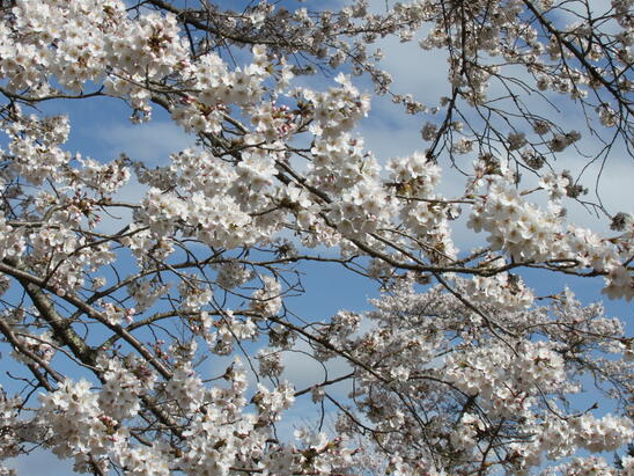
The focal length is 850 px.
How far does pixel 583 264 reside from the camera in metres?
2.14

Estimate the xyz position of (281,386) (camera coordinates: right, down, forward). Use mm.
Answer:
(-140, 582, 3375)

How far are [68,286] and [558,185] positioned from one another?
1.90 meters

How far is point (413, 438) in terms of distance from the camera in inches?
144

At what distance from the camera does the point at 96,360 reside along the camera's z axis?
9.42ft

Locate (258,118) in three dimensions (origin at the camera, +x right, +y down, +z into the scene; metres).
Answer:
(-0.15, -0.31, 2.20)

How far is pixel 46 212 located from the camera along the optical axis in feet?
9.66

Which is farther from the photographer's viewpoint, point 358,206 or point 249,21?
point 249,21

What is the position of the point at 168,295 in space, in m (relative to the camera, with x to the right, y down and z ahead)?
(-0.58, 0.22, 3.32)

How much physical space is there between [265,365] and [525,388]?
1.17m

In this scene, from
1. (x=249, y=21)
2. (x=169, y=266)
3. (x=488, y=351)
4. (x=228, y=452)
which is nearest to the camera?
(x=228, y=452)

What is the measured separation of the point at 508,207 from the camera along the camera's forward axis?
7.03 feet

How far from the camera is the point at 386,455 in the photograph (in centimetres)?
371

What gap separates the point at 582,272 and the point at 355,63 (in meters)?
4.59

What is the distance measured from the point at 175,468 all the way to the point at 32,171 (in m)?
1.17

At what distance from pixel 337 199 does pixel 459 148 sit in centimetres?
284

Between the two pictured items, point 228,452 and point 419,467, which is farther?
point 419,467

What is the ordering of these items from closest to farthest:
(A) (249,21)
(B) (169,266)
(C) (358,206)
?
1. (C) (358,206)
2. (B) (169,266)
3. (A) (249,21)

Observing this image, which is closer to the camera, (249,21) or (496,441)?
(496,441)

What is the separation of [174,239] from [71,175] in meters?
0.59

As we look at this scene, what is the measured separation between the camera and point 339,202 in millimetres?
2132

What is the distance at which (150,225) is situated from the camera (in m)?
2.46

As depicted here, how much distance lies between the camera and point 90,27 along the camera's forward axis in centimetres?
229
